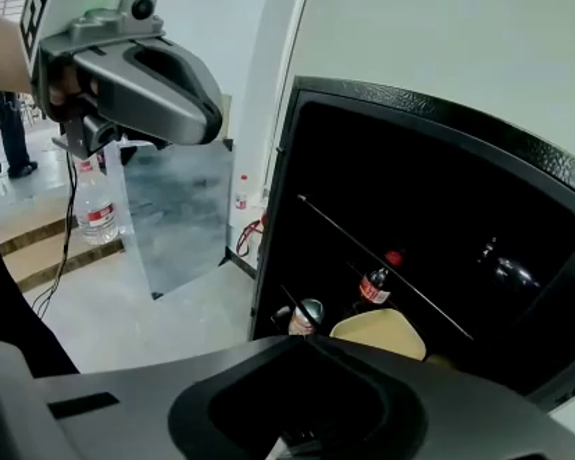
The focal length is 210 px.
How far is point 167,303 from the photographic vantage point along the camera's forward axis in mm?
1069

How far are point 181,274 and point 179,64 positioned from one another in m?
1.217

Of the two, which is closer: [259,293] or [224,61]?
[259,293]

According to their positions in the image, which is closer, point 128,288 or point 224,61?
point 224,61

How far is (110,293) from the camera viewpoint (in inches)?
39.82

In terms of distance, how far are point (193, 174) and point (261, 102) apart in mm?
505

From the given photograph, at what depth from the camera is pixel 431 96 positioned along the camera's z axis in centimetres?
13.7

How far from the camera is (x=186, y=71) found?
0.121 m

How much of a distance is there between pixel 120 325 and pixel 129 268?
0.422 meters

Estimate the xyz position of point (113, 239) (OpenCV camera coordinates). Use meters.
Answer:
(-1.198, 0.060, 1.224)

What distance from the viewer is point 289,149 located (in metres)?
0.301

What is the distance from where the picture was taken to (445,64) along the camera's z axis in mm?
540

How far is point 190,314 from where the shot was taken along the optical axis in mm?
1048

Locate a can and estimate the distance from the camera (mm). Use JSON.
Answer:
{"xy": [300, 318], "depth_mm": 427}

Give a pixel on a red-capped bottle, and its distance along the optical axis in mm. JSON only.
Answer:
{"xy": [375, 281], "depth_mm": 358}

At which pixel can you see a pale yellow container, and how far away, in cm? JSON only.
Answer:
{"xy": [381, 332], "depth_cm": 36.0}

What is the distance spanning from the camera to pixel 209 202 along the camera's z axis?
1077 millimetres

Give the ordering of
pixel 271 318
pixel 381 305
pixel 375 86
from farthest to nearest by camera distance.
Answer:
pixel 271 318
pixel 381 305
pixel 375 86

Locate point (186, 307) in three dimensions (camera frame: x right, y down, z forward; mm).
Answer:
(-567, 430, 1078)

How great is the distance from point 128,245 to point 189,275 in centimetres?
41.6
